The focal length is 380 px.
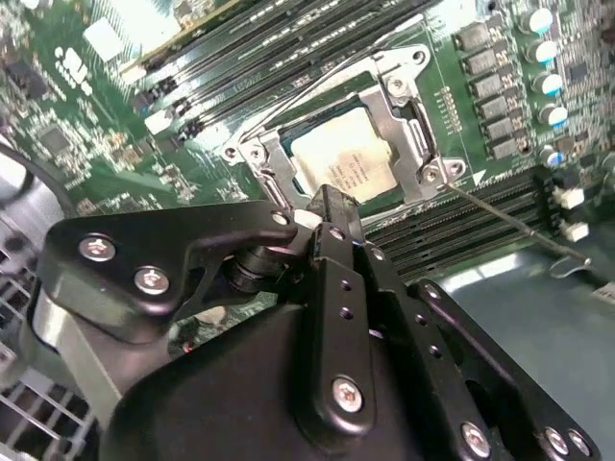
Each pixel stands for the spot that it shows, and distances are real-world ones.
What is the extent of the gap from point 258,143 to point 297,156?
0.02 meters

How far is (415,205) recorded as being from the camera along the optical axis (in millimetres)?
198

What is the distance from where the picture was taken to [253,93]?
0.17 meters

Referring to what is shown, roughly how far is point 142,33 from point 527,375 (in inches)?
7.32

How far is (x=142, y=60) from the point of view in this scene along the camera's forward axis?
15.0cm

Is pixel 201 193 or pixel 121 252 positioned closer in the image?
pixel 121 252

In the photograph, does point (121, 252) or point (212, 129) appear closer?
point (121, 252)

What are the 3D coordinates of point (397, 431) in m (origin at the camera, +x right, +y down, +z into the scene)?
(0.017, 0.037, 0.069)

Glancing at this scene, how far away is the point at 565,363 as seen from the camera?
0.521 ft

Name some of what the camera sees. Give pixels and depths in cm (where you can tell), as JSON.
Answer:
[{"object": "processor socket", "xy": [415, 121], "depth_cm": 16.7}, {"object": "cpu", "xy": [346, 159], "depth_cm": 17.9}, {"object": "thin wire retention lever", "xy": [521, 227]}]

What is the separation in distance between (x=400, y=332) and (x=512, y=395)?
3.0cm

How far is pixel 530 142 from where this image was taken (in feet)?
0.59

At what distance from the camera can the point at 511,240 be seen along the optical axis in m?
0.21

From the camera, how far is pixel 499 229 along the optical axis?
203 millimetres

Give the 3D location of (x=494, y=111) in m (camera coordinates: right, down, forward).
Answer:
(0.083, -0.051, 0.166)

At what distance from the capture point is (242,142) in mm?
181

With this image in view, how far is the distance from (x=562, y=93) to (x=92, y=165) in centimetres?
22.7
